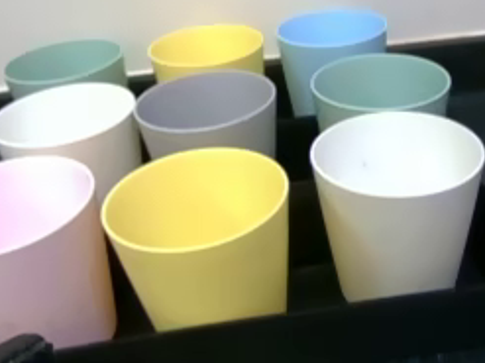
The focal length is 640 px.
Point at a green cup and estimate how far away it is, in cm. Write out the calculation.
Location: (368, 83)
Endpoints: (314, 95), (450, 79)
Size in the image = √((450 - 314)² + (95 - 79)²) = 137 px
Actual size ≈ 7.4 cm
Depth = focal length × actual size / size in the image = 640 × 7.4 / 137 = 34.6 cm
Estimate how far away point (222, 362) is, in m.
0.267
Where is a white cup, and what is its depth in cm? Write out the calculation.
Location: (399, 159)
Endpoints: (391, 113), (416, 291)
Size in the image = √((416 - 391)² + (291 - 113)²) = 180 px
Actual size ≈ 8.4 cm
Depth = focal length × actual size / size in the image = 640 × 8.4 / 180 = 29.9 cm
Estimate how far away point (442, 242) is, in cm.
26.7
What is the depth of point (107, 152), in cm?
32.0
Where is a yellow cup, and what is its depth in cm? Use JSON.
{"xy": [193, 216], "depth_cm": 28.7}
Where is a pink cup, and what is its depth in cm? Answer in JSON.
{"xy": [0, 230], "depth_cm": 28.2}
